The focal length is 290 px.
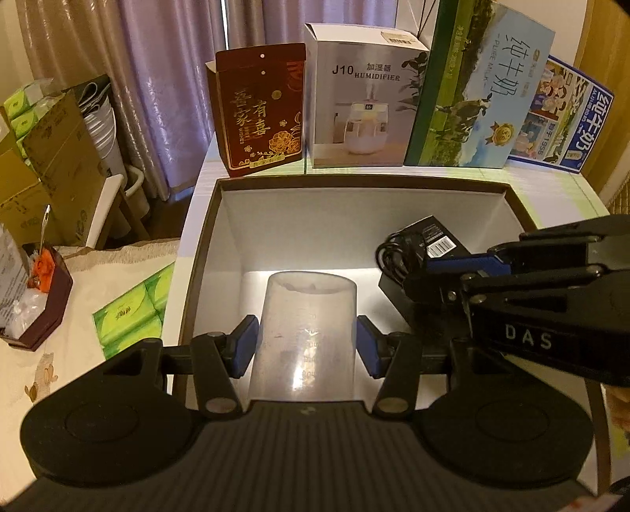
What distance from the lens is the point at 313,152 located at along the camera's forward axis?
374mm

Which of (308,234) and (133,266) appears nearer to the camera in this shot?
(308,234)

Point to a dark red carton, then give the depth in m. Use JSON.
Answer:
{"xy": [262, 114], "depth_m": 0.324}

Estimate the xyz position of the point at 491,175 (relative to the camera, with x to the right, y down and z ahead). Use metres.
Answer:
(0.304, -0.124, 0.406)

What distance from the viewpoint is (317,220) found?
0.773 feet

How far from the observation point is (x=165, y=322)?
9.92 inches

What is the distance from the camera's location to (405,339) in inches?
3.68

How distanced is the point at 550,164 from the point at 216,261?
0.644m

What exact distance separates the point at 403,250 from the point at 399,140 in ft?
0.699

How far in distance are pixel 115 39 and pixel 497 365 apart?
1.397 metres

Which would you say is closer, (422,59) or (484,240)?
(484,240)

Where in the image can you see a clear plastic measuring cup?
(307, 335)

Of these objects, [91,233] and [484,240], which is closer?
[484,240]

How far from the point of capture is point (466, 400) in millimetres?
55

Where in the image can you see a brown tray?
(37, 299)

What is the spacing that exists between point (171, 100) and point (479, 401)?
143.7 centimetres

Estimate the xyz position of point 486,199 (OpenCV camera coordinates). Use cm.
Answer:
(15.7, -4.4, 22.1)

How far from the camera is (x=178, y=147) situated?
129.7 cm

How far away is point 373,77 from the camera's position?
0.953 ft

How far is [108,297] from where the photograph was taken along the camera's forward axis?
0.563 meters

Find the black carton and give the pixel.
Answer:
(430, 252)

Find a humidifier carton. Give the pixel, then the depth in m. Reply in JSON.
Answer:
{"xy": [364, 99], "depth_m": 0.313}

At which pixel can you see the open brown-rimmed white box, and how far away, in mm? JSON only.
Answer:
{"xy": [354, 184], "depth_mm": 210}
